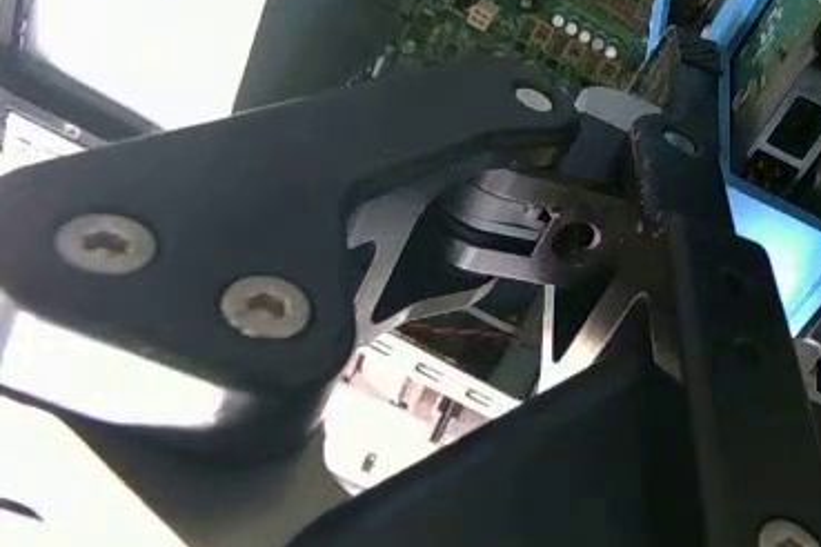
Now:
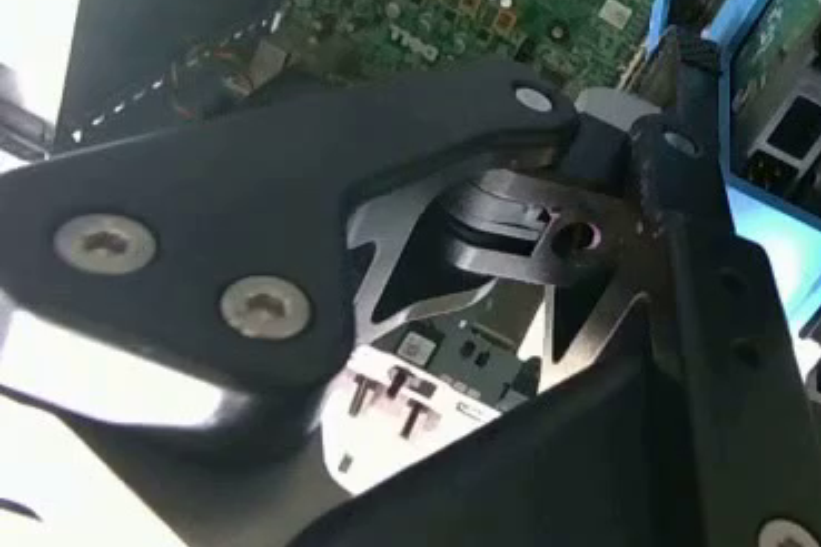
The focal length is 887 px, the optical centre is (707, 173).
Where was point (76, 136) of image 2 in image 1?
hidden
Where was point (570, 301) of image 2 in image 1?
on the gripper
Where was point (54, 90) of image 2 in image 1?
hidden
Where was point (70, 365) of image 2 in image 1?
on the gripper
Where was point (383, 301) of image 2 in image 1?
on the gripper
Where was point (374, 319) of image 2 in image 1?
on the gripper
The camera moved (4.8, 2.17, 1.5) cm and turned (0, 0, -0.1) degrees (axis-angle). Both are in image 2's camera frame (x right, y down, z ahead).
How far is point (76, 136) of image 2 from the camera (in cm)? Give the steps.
Match in image 1: hidden, so can't triangulate
Estimated depth: about 33.4 cm
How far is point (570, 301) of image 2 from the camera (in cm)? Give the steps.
Match in image 1: it moves with the camera, so can't triangulate
Estimated depth: about 11.1 cm
